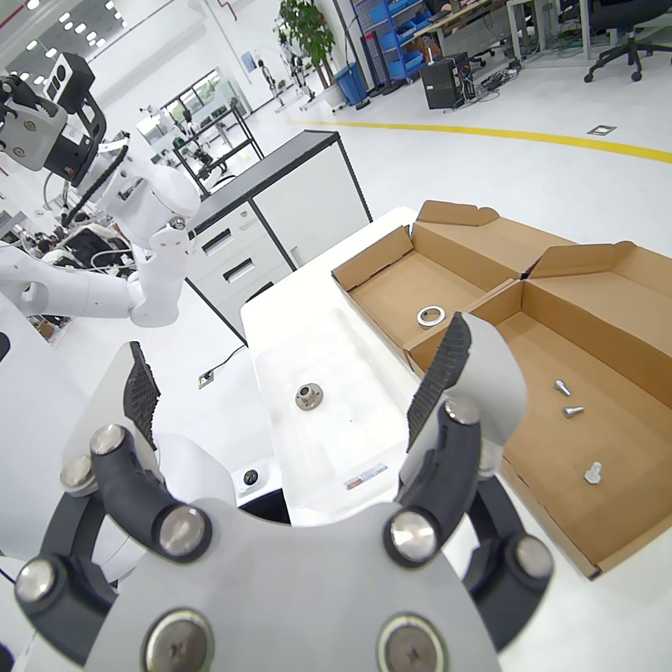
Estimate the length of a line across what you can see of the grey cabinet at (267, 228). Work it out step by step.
Physical size ≈ 68.9 cm
Edges: (198, 293), (347, 155)
Apparent size = √((347 − 198)² + (293 − 155)²) = 203 px
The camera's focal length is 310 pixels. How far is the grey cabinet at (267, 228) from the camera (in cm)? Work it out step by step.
Depth = focal length × physical size / apparent size = 310 × 68.9 / 203 = 105.2 cm
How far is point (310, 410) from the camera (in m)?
0.578
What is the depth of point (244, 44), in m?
4.153
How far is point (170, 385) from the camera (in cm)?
235.2
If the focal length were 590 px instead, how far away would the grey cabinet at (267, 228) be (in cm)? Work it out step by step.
Depth = focal length × physical size / apparent size = 590 × 68.9 / 203 = 200.3 cm
